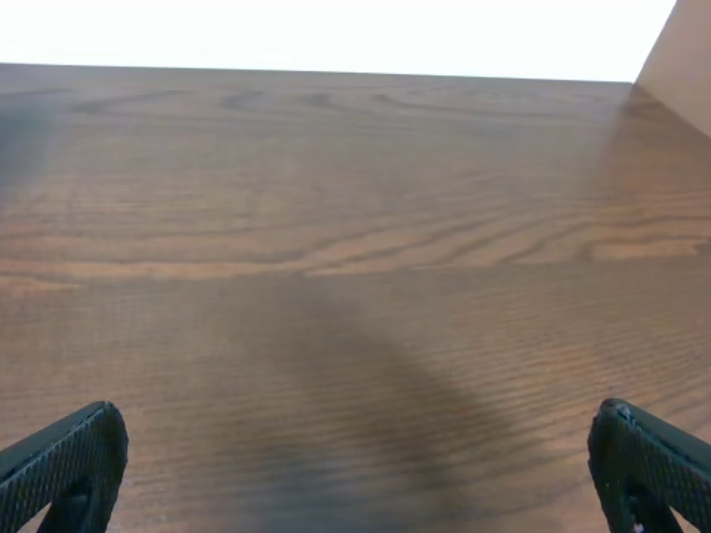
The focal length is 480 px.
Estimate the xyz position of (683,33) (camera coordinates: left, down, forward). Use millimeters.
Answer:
(-411, -292, 596)

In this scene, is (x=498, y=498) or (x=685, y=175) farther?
(x=685, y=175)

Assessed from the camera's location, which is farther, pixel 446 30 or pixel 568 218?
pixel 446 30

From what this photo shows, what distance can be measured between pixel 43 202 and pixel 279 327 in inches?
8.30

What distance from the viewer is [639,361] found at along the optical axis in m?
0.302

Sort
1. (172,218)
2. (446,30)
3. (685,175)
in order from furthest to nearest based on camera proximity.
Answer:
1. (446,30)
2. (685,175)
3. (172,218)

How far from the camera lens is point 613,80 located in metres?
0.667

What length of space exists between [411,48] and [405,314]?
0.409m

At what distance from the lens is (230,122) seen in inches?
18.24

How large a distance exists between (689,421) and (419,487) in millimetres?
167

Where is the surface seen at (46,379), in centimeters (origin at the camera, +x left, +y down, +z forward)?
(16.2, 5.9, 24.9)

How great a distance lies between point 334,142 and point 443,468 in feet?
1.033

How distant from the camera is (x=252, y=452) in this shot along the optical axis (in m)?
0.234

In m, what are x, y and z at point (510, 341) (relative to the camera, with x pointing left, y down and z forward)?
(-0.098, 0.047, 0.303)

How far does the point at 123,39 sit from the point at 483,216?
43.4 centimetres

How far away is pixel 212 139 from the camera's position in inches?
17.22

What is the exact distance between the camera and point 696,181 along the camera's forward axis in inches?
18.96

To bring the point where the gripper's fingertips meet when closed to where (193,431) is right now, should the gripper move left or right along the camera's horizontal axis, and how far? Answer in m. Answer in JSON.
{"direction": "left", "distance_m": 0.080}

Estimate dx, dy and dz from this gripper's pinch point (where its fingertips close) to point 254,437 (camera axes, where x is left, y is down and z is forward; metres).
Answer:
(0.050, 0.051, 0.144)

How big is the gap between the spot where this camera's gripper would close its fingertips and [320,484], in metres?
0.149

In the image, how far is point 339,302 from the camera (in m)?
0.310

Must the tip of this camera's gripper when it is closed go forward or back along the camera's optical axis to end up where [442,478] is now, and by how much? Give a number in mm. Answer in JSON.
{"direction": "forward", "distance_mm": 140}

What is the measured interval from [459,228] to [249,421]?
0.726 feet

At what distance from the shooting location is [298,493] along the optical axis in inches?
8.74

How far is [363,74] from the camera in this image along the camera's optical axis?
584mm

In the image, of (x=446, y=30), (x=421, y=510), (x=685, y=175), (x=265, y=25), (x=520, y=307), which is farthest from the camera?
(x=446, y=30)

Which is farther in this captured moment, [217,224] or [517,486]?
[217,224]
